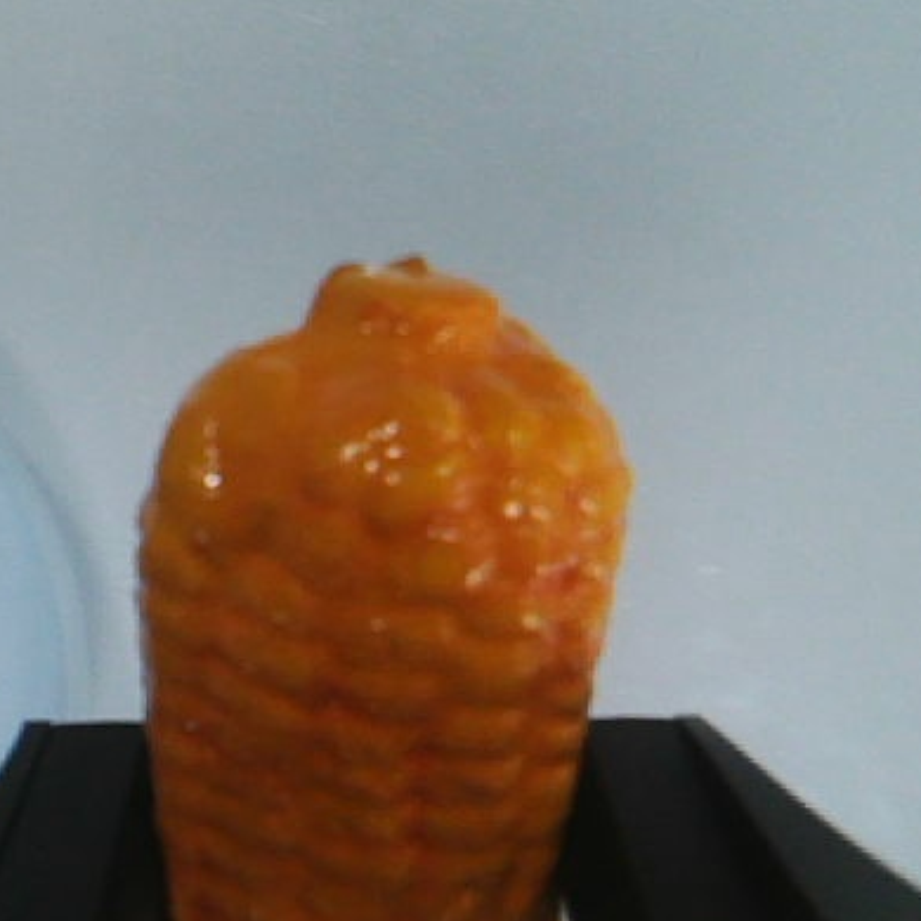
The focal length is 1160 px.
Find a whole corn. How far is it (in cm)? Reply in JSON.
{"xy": [386, 511], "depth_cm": 8.7}
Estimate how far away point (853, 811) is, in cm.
26.5
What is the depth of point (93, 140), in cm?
27.5
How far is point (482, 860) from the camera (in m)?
0.098
